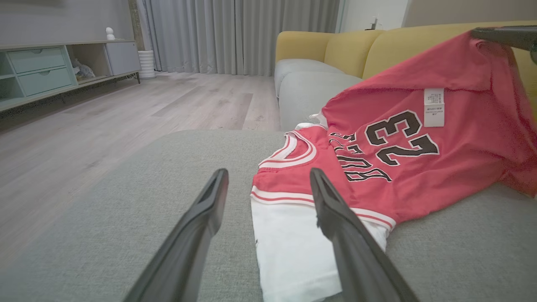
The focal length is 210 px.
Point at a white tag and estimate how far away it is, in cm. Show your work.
Position in the image: (433, 93)
Opposite edges: (434, 88), (434, 126)
Apparent size = 126 - 88 = 38 px
Actual size ≈ 5.8 cm
Depth = focal length · actual size / apparent size = 210 · 5.8 / 38 = 32.1 cm
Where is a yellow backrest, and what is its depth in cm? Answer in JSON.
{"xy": [349, 44], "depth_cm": 174.2}
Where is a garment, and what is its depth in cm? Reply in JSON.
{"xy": [424, 135], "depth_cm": 30.6}
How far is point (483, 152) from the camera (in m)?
0.265
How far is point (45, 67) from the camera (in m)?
1.378
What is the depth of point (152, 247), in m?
0.192
